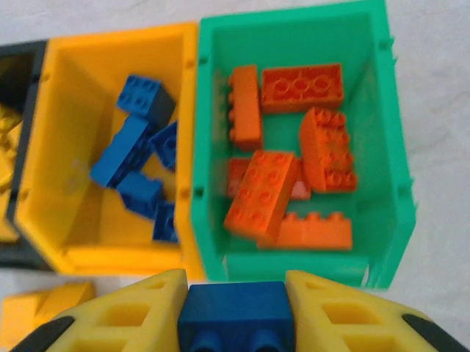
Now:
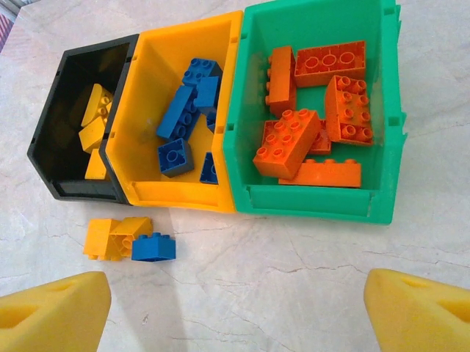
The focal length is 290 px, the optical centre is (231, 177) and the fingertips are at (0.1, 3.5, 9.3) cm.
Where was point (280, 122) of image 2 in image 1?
[252, 168]
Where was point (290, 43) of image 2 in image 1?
[254, 61]
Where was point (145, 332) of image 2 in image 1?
out of view
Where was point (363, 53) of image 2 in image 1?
[339, 79]
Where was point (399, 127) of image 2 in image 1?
[409, 198]
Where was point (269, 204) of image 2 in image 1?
[248, 272]
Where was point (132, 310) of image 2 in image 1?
out of view
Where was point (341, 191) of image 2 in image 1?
[334, 258]
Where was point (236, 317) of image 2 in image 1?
out of view
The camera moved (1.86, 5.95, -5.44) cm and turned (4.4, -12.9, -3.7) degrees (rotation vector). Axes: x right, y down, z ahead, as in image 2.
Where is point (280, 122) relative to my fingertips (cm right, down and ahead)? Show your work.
Same point in image 1: (252, 168)
Lens distortion: small
Corrected for the turn = (252, 168) rotated by (-4.4, 12.9, 3.7) degrees = (320, 194)
Shift in y = 194 − 122 = 72 px
Pixels from centre = 194 − 177 = 17 px
Depth = (focal length × move down − pixels from centre × move ahead) ÷ shift = (290 × 5.95 − 17 × (-5.44)) ÷ 72 = (1725.5 − (-92.48)) ÷ 72 = 1817.98 ÷ 72 = 25.2 cm
Right of the camera = (x − centre x) × depth ÷ focal length = (280 − 231) × 25.2 ÷ 290 = 4.3 cm
Down from the camera = (y − centre y) × depth ÷ focal length = (122 − 177) × 25.2 ÷ 290 = -4.8 cm
From the fingertips = (right, down, depth) − fingertips = (4.3, -4.8, 25.2) − (0.1, 3.5, 9.3) = (4.2, -8.3, 15.9) cm
Is that point where the fingertips would close? no
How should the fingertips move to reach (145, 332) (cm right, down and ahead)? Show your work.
Same point in image 1: out of view, so can't triangulate
Estimated depth ≈ 28.4 cm
Right of the camera ≈ -8.5 cm
Down from the camera ≈ 15.5 cm
From the fingertips = (right, down, depth) − fingertips = (-8.5, 15.5, 28.4) − (0.1, 3.5, 9.3) = (-8.6, 12.0, 19.1) cm
Is that point where the fingertips would close? no
